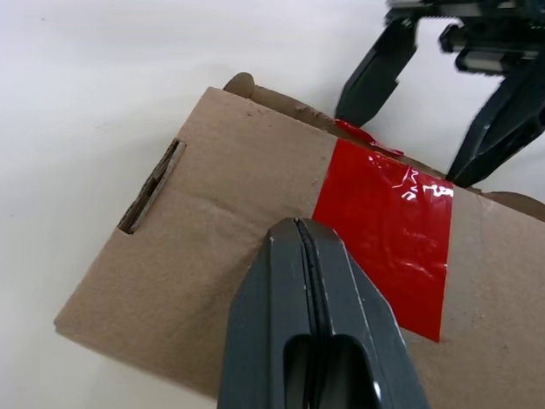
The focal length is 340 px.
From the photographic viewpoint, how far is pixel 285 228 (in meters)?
0.083

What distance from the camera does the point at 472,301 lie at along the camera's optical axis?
3.93 inches

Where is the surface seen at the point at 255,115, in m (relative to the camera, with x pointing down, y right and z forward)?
(-0.030, -0.006, 0.117)

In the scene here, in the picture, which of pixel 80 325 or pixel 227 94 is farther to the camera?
pixel 227 94

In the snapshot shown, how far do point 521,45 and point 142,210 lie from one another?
0.149m

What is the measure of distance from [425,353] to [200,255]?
0.066m

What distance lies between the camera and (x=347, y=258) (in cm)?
7.0

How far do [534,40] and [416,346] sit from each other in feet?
0.395

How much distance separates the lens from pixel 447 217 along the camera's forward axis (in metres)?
0.110

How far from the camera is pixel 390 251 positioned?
101mm

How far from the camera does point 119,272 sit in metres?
0.086

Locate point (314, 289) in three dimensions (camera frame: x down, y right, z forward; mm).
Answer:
(16, 8, 64)

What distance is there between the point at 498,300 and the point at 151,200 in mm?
106

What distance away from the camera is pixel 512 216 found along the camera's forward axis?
115mm

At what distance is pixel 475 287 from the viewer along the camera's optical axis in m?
0.102

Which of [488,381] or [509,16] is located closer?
[488,381]

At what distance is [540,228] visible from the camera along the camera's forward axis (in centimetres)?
11.3

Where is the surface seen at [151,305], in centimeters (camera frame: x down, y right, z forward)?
(2.5, -3.0, 8.5)

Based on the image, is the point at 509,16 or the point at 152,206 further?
the point at 509,16

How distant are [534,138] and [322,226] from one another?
93 mm
